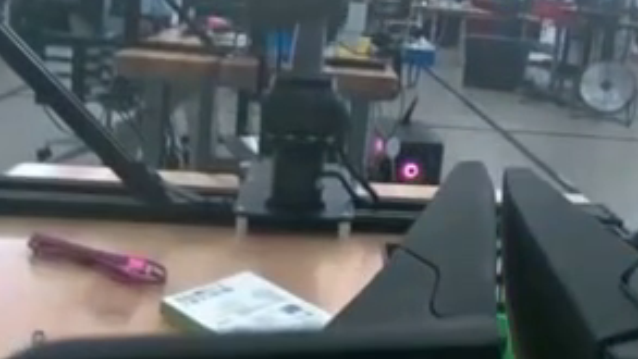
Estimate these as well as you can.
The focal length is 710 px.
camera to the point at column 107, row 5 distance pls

Its depth is about 2241 mm.

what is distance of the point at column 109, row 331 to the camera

That's 565 mm.

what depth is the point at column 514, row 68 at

Somewhere near 5138 mm.

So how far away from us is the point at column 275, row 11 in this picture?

The camera is 585 mm from the point at column 275, row 11.

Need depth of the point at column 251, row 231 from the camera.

Its depth is about 771 mm.

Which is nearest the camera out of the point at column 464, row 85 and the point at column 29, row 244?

The point at column 29, row 244.

